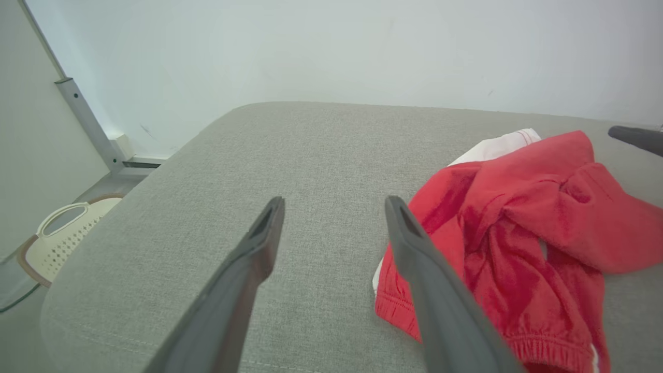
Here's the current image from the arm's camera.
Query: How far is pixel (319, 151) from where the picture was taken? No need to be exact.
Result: I'd say 0.35 m.
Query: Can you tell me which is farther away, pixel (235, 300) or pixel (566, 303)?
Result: Looks like pixel (566, 303).
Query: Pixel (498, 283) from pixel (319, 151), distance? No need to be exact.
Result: Around 0.25 m.
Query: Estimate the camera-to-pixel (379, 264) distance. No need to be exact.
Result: Roughly 0.22 m from the viewpoint.
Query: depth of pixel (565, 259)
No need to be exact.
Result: Roughly 0.18 m.
